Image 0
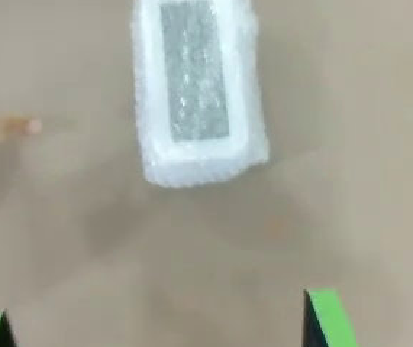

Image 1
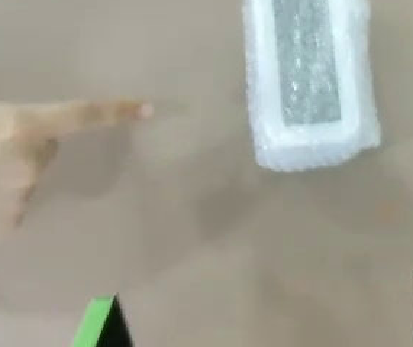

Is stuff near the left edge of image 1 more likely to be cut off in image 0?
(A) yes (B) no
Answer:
A
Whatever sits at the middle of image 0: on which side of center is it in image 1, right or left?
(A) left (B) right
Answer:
B
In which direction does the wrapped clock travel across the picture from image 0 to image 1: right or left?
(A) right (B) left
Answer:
A
